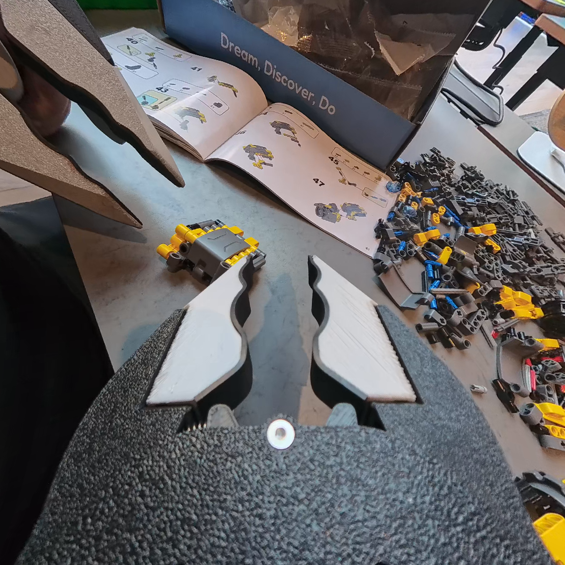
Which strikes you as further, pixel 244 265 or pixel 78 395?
pixel 78 395

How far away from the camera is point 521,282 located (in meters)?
0.241

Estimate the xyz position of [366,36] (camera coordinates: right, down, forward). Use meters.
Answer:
(0.080, -0.233, 0.225)

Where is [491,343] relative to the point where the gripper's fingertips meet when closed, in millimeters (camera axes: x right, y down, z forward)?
(181, 67, 52)

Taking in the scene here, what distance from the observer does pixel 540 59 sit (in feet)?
8.804

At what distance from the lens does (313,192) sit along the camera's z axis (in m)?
0.233

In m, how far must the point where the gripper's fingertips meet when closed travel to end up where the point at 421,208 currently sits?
0.197

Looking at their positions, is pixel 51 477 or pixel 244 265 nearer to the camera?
pixel 244 265

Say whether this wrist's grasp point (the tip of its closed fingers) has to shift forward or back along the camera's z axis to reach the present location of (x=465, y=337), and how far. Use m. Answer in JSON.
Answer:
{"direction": "forward", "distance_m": 0.053}

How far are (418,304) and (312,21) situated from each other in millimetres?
301

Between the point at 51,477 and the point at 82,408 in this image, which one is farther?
the point at 82,408

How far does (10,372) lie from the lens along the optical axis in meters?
0.147

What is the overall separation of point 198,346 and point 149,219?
146mm

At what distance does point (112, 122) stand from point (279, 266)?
0.435 feet

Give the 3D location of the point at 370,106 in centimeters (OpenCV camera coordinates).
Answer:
(8.9, -17.8, 24.0)

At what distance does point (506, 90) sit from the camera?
2128 mm

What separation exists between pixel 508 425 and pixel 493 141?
456mm

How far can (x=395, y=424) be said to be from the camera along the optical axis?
2.26 inches

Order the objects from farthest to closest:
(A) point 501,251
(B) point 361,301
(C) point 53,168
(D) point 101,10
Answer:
1. (D) point 101,10
2. (A) point 501,251
3. (C) point 53,168
4. (B) point 361,301

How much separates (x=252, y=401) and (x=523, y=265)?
0.300 meters

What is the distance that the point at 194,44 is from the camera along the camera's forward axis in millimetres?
280

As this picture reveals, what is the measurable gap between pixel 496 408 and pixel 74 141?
15.66 inches

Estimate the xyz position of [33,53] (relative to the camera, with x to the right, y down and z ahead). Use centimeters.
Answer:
(-11.6, -10.7, 11.0)

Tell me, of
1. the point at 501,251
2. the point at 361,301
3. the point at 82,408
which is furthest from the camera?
the point at 501,251

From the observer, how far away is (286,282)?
186 mm

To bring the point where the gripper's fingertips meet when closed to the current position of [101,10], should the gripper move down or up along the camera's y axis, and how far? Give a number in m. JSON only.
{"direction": "up", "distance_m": 0.312}

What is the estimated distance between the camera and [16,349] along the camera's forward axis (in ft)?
0.505
